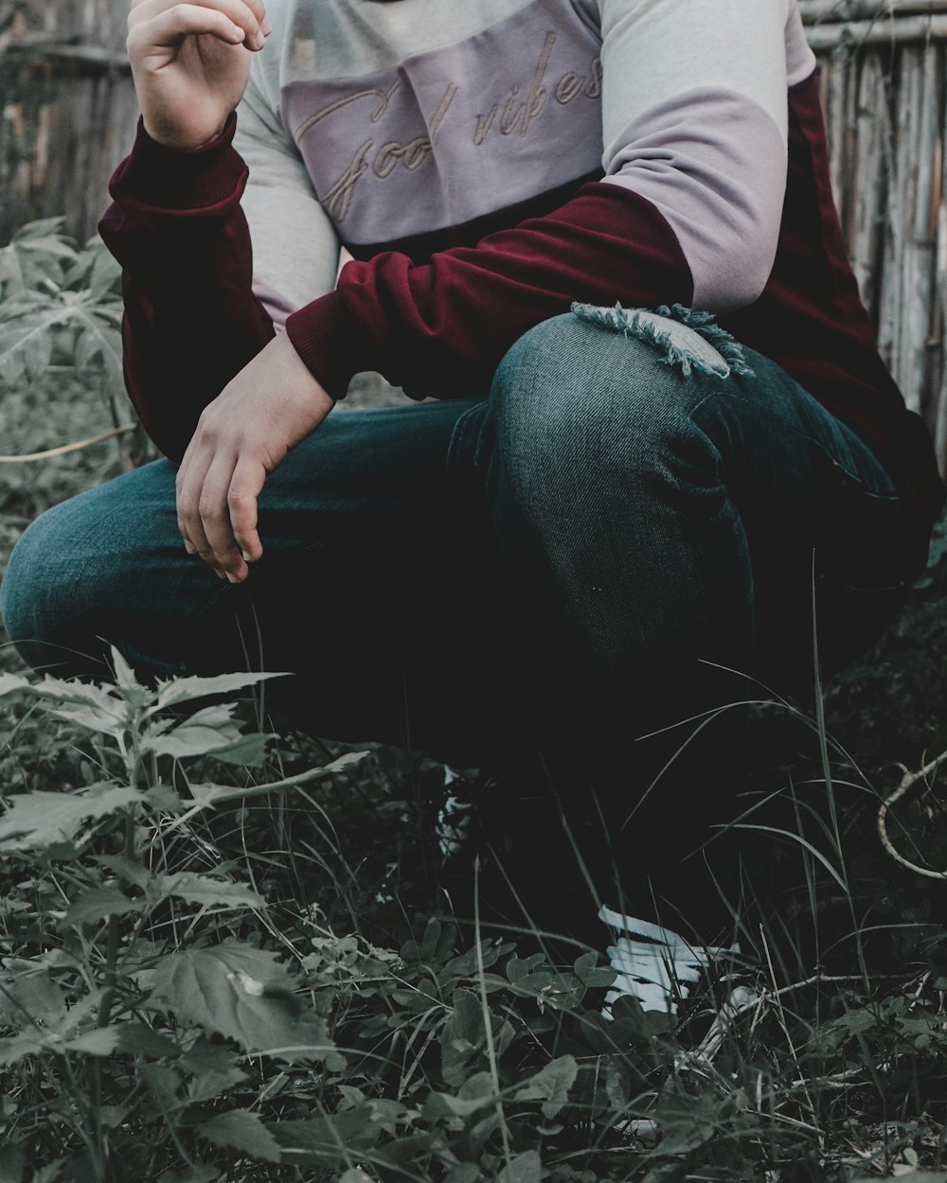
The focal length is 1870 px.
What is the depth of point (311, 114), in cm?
165.6
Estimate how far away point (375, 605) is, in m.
1.56
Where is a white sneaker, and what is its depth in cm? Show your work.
Pixel: (653, 963)
Endpoints: (607, 949), (699, 976)
Size in the image = sqrt((699 - 607)^2 + (976 - 949)^2) = 96 px
Physical size ≈ 6.6 cm
Distance = focal length * physical size / size in the image = 1870 * 6.6 / 96 = 128.6 cm
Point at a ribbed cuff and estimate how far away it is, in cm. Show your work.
Pixel: (181, 176)
Endpoints: (110, 181), (246, 171)
Size in the image = sqrt((246 - 110)^2 + (181 - 171)^2) = 136 px
Physical size ≈ 10.1 cm
Distance = focal length * physical size / size in the image = 1870 * 10.1 / 136 = 138.9 cm
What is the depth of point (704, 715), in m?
1.37
